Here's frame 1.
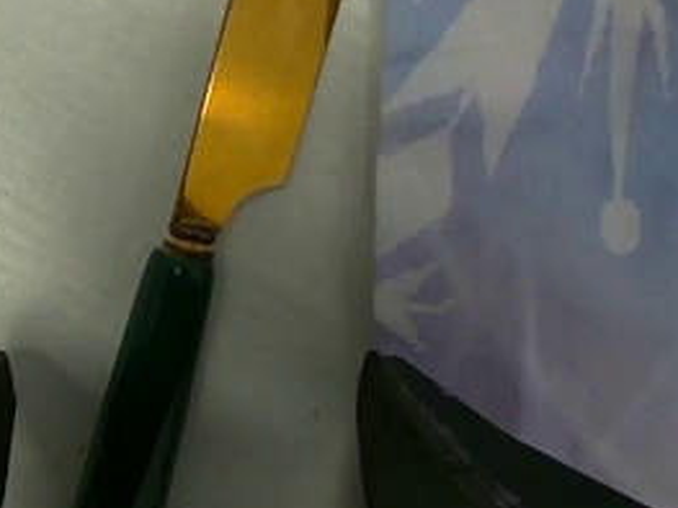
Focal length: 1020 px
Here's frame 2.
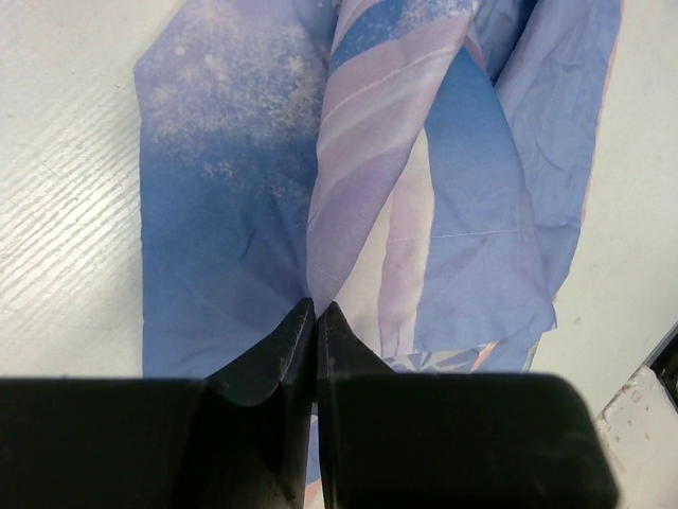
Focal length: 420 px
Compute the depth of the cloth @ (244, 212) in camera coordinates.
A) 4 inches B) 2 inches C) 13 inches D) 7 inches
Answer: D
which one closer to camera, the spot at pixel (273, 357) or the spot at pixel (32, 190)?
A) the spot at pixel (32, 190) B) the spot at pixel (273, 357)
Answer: B
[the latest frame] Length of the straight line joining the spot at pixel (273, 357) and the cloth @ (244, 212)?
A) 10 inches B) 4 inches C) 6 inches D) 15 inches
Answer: B
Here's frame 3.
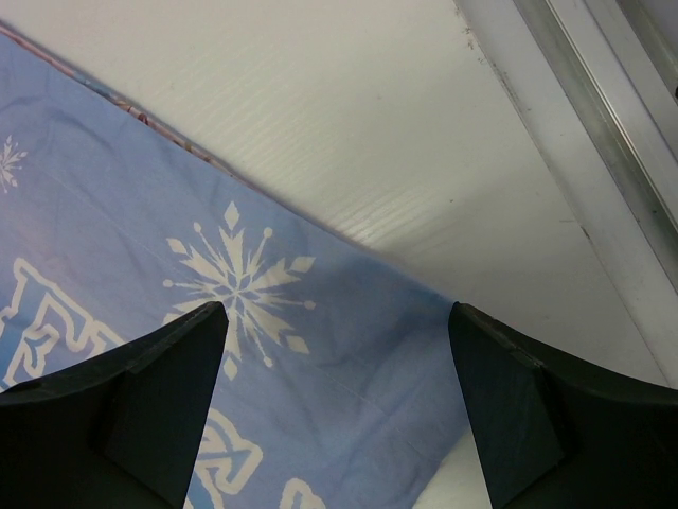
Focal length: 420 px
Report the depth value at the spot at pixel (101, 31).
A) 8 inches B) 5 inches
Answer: A
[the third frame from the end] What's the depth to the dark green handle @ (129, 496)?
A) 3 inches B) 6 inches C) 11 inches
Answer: B
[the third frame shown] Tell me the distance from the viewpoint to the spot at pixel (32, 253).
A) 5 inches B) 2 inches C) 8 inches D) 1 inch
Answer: C
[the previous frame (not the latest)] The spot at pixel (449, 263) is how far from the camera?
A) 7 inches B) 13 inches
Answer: A
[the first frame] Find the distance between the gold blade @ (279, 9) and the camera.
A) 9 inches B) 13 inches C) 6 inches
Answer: C
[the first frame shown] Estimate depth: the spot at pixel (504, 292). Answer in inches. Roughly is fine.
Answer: 6 inches
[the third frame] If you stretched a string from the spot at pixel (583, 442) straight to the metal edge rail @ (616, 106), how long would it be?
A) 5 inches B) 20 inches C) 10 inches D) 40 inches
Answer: A
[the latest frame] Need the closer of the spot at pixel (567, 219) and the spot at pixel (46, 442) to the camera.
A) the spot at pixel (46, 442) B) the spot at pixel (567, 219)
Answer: A
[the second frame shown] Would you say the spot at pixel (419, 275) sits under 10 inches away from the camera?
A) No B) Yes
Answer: B
